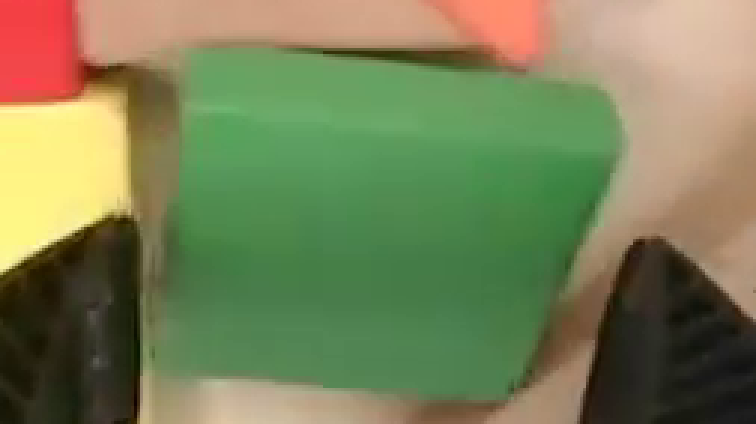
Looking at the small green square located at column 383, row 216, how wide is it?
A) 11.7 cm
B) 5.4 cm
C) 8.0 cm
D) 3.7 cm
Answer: D) 3.7 cm
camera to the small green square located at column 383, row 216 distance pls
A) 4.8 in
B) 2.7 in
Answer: A) 4.8 in
